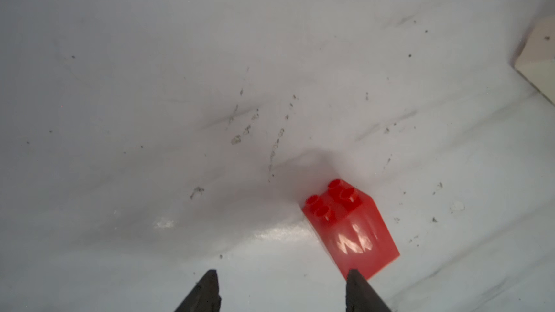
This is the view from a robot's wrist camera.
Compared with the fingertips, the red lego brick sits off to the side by 2.9 cm to the right.
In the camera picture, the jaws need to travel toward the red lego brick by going up.
